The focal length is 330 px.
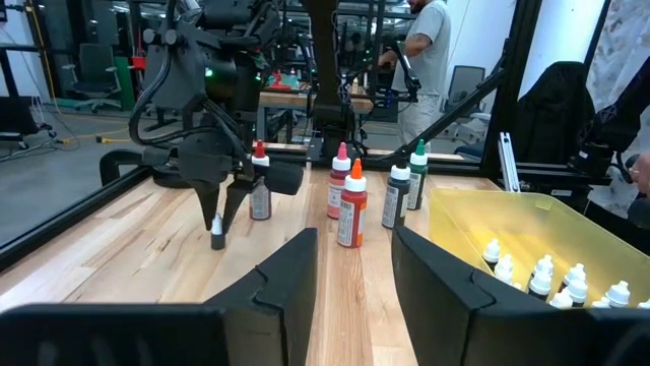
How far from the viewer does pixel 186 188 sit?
60.0 centimetres

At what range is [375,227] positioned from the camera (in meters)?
0.51

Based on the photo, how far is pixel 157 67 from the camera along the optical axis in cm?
29.4

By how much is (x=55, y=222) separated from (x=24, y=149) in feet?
11.40

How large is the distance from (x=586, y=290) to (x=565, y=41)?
138.16 inches

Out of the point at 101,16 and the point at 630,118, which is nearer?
the point at 630,118

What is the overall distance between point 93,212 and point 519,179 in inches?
33.05

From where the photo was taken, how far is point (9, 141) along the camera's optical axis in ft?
9.63

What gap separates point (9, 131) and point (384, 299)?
12.667 feet

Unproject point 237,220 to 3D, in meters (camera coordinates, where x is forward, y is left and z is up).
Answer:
(0.503, 0.138, -0.052)

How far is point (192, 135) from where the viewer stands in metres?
0.34

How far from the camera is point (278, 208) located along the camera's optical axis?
0.55 m

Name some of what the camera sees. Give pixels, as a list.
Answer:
- person (432, 51)

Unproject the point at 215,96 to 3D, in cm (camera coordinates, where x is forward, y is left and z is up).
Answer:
(32.3, 11.0, 8.8)

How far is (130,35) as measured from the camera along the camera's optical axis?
146.95 inches

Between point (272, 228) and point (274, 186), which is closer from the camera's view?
point (274, 186)

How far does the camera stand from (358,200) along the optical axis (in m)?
0.42

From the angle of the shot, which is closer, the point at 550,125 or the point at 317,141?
the point at 317,141
